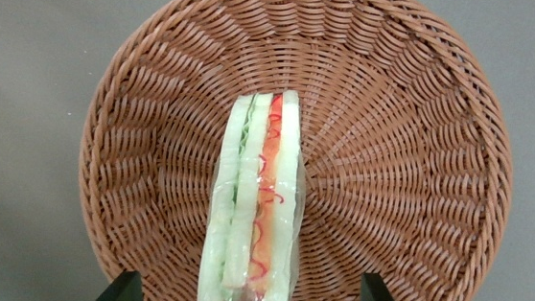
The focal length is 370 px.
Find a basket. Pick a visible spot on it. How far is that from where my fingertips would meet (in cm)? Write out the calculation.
Where the fingertips would meet: pixel (254, 278), depth ≈ 16.3 cm
Basket: pixel (406, 145), depth ≈ 28.1 cm
Forward = object depth − fingertip depth = 28.1 − 16.3 = 11.8 cm
Right of the fingertips ≈ 10.6 cm
Down from the fingertips ≈ -6.3 cm
Straight-line distance = √(forward² + right² + down²) = √(11.8² + 10.6² + (-6.3)²) = 17.1 cm
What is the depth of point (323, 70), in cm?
28.0
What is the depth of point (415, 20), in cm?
22.7
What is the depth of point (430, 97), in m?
0.262
